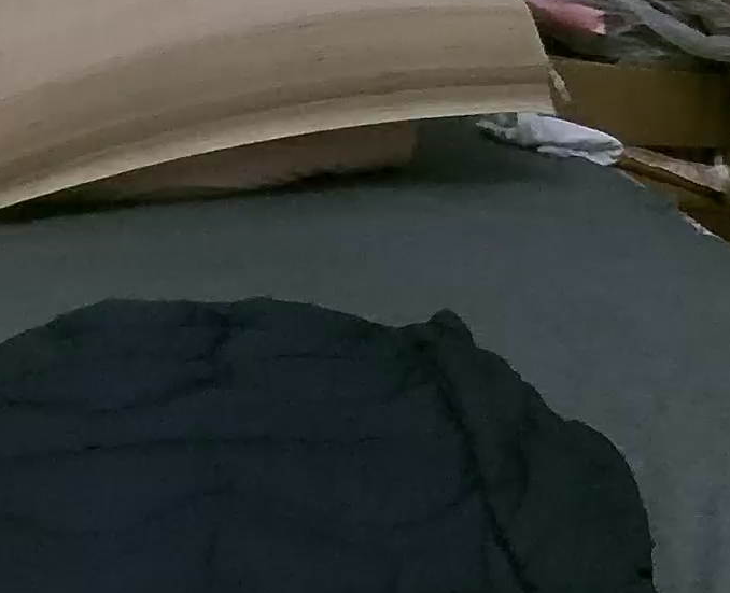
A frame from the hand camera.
If I drew a straight line from the garment @ x=192, y=520 to the surface at x=535, y=292, how long would it be?
[A] 78 centimeters [B] 45 centimeters [C] 26 centimeters
[B] 45 centimeters
If I drew a straight line from the surface at x=166, y=209 to the surface at x=82, y=414, how long would it be?
[A] 20 centimeters [B] 34 centimeters [C] 56 centimeters [D] 94 centimeters
[C] 56 centimeters
If I drew a straight line from the surface at x=78, y=6 to the surface at x=38, y=583, how long would it be?
[A] 86 centimeters [B] 138 centimeters
[A] 86 centimeters
If I drew a straight line from the surface at x=113, y=199 to the surface at x=709, y=560, how long would it be?
[A] 176 centimeters [B] 86 centimeters
[B] 86 centimeters
Tell which is farther away: the garment @ x=192, y=520 or the surface at x=113, y=199.
[A] the garment @ x=192, y=520 [B] the surface at x=113, y=199
[B] the surface at x=113, y=199
which one closer to camera, the surface at x=82, y=414 or the surface at x=78, y=6?
[A] the surface at x=78, y=6 [B] the surface at x=82, y=414
[B] the surface at x=82, y=414
closer to camera: the surface at x=709, y=560 or the surface at x=38, y=583?
[A] the surface at x=709, y=560 [B] the surface at x=38, y=583
[B] the surface at x=38, y=583
